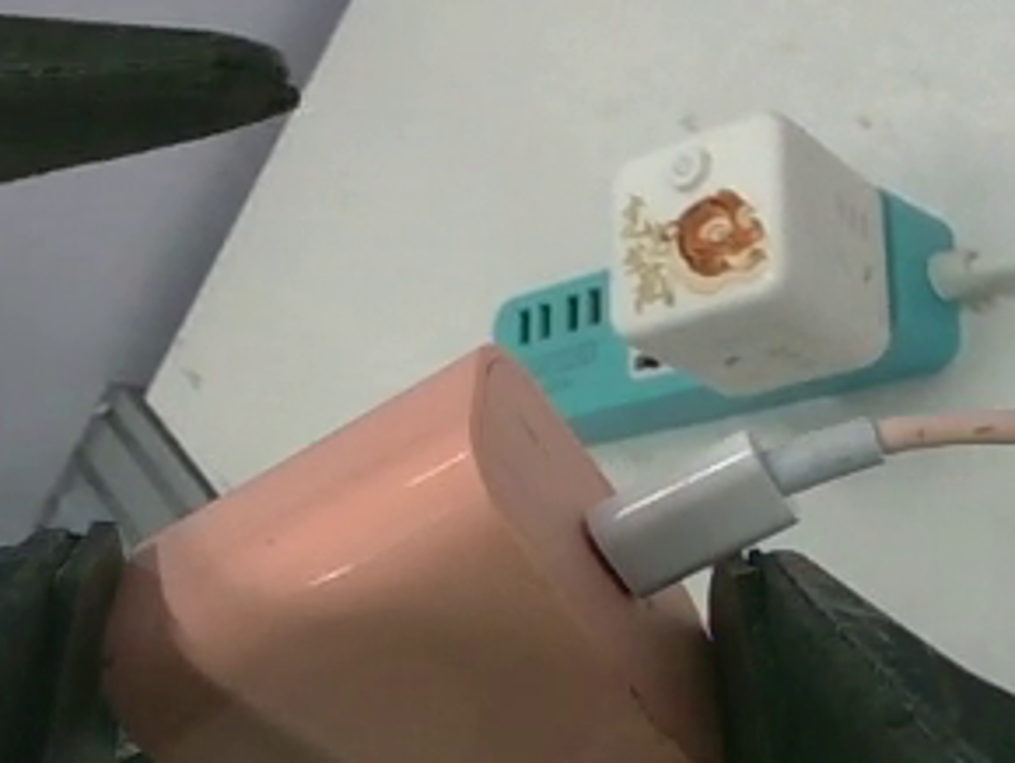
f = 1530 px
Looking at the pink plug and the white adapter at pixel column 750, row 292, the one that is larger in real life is the white adapter.
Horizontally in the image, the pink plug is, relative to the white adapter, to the left.
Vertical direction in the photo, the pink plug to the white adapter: up.
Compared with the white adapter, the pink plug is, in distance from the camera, closer.
